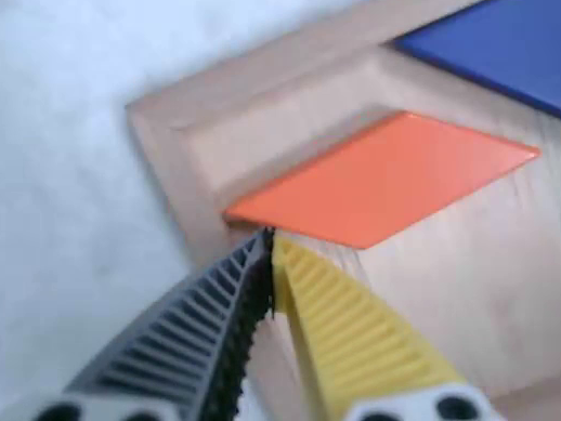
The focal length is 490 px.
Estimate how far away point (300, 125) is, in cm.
12.2
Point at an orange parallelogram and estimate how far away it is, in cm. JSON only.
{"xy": [387, 176], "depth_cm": 11.9}
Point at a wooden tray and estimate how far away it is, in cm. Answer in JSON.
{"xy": [266, 84], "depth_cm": 11.5}
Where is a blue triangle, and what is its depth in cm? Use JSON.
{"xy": [534, 43], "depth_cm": 11.5}
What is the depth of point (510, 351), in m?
0.135
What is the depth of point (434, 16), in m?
0.113
